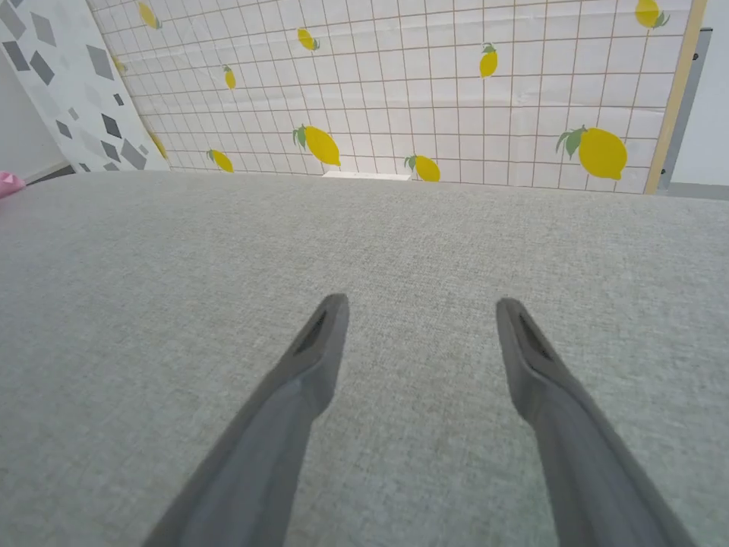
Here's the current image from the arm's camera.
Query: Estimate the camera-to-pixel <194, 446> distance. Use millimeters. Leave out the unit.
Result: 122
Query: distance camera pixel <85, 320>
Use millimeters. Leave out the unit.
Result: 192
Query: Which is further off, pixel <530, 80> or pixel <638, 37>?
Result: pixel <530, 80>
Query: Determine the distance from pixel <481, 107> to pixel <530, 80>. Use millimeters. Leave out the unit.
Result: 94
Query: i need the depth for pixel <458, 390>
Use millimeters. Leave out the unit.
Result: 117
